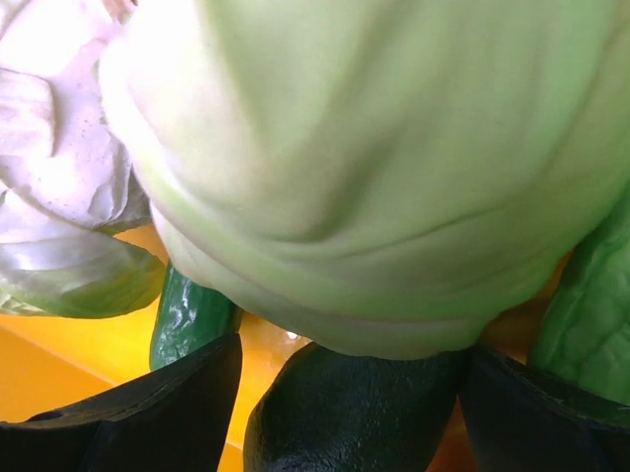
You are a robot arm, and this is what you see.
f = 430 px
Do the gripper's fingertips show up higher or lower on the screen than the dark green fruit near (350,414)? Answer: Higher.
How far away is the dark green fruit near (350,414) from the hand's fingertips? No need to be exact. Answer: 4 cm.
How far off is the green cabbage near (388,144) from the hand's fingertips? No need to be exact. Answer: 10 cm.
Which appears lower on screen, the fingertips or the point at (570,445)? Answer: The point at (570,445).
